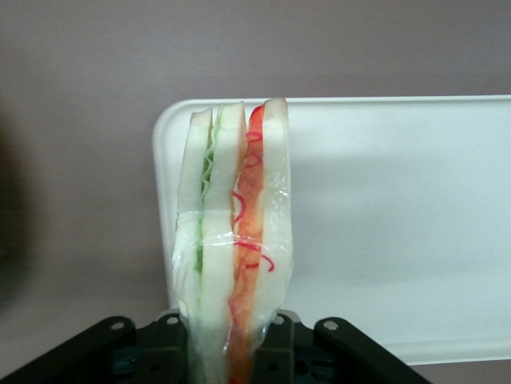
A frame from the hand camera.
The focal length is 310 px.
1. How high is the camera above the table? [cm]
26.8 cm
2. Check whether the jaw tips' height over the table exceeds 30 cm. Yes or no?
no
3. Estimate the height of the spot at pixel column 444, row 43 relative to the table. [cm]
0.0 cm
